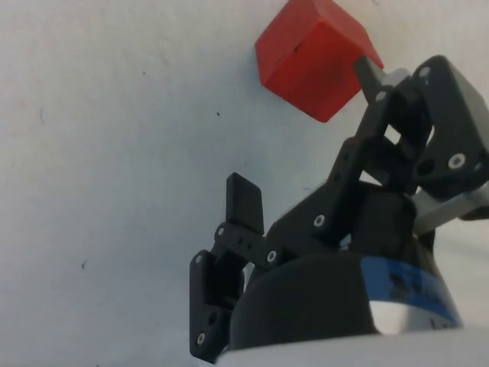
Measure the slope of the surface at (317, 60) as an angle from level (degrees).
1 degree
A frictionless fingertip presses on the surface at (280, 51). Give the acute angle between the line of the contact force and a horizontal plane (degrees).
1 degree
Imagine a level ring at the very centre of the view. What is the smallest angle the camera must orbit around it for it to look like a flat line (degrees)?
46 degrees
